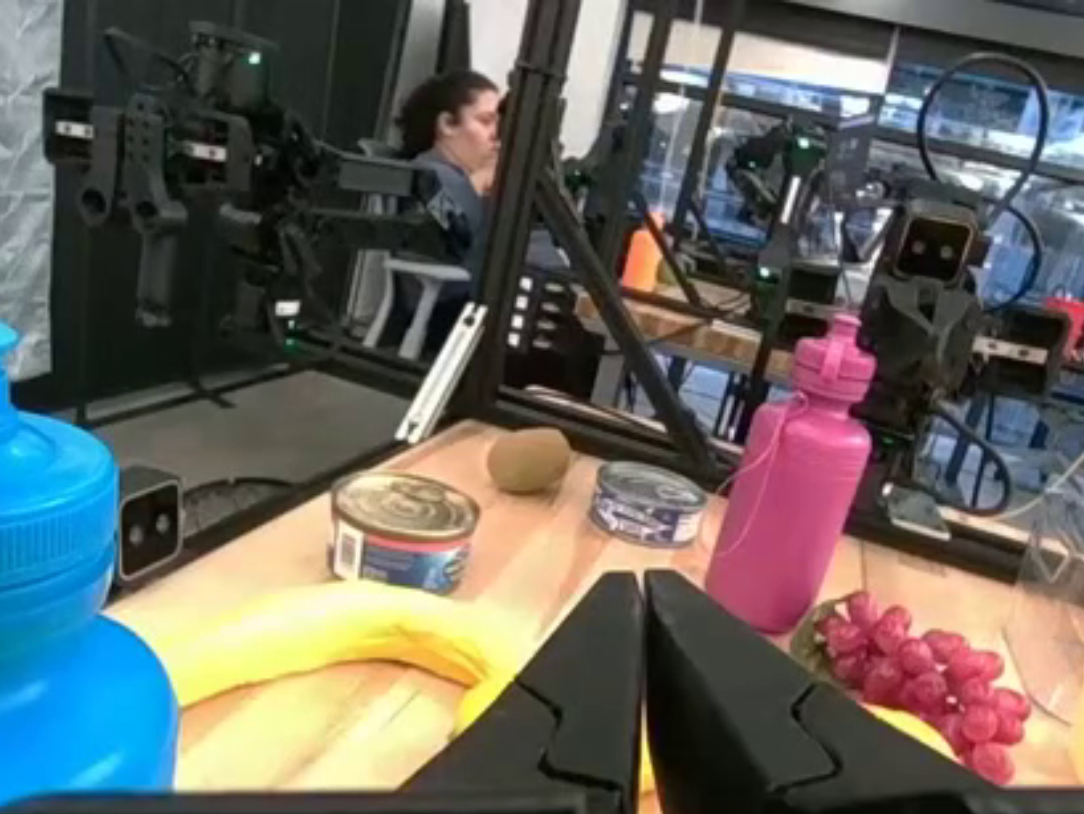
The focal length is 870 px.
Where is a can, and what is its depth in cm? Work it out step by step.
Location: (406, 518)
Opposite edges: (336, 520), (469, 541)
Apparent span = √((469 − 336)² + (541 − 520)²) = 135 px
Actual span ≈ 7.4 cm
Depth = focal length × actual span / apparent span = 870 × 7.4 / 135 = 47.7 cm
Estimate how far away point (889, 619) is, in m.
0.480
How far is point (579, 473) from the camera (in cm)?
74.3
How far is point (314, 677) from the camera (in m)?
0.393
